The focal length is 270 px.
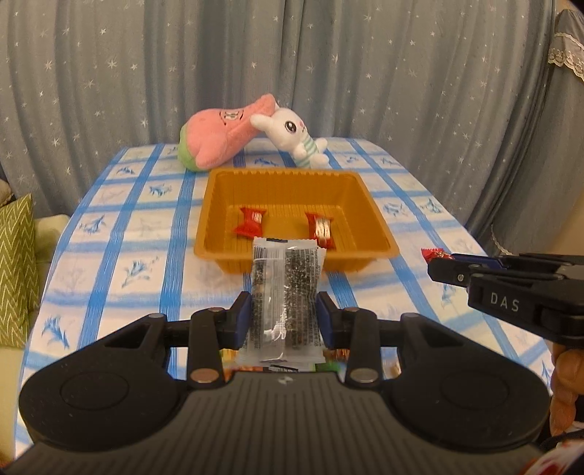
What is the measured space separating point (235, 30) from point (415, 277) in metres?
0.79

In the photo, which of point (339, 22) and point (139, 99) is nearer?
point (339, 22)

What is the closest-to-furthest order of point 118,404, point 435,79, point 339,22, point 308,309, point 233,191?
1. point 118,404
2. point 308,309
3. point 233,191
4. point 339,22
5. point 435,79

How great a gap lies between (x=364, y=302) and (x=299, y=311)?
0.25 metres

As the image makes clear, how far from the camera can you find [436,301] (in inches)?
14.33

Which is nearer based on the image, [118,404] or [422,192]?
[118,404]

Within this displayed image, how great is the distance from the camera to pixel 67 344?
25.2 cm

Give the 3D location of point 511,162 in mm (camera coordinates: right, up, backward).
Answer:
(1169, 355, -1003)

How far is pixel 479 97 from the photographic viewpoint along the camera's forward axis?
2.733ft

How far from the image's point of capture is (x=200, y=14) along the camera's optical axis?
55.2cm

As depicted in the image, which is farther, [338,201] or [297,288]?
[338,201]

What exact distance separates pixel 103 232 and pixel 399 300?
0.51 meters

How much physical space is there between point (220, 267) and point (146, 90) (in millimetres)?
618

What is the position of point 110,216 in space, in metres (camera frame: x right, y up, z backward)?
(-0.340, 0.029, -0.453)

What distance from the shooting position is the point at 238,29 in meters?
0.62

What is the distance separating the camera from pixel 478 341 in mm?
305

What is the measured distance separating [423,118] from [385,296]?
31.36 inches

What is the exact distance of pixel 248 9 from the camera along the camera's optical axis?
527mm

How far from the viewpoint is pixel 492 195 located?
1.15 meters

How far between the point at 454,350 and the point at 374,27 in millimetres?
931

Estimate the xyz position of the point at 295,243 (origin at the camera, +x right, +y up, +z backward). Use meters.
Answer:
(0.007, -0.008, -0.169)

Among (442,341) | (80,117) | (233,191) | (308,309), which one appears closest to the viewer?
(442,341)

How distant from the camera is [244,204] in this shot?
1.639ft
